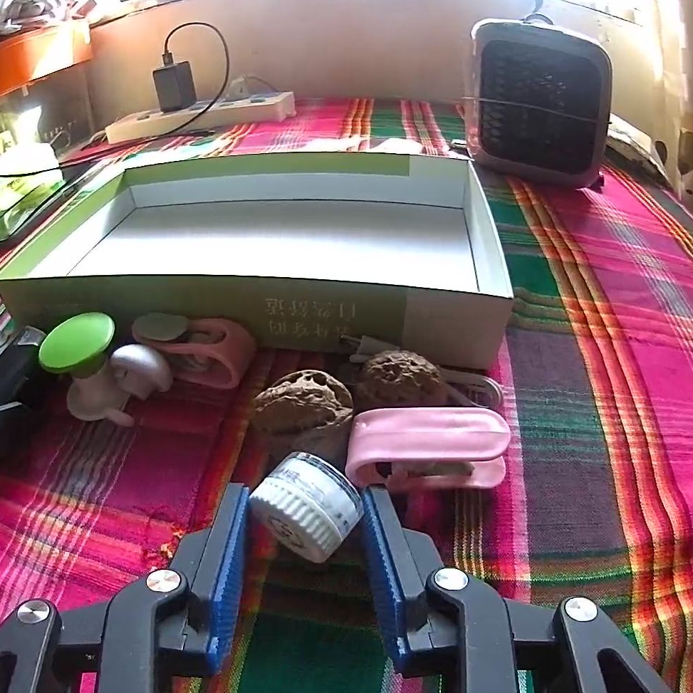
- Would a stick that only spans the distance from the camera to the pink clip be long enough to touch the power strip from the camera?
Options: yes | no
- no
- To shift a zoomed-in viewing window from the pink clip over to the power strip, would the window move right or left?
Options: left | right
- left
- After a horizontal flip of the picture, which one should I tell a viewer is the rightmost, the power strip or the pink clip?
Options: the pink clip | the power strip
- the power strip
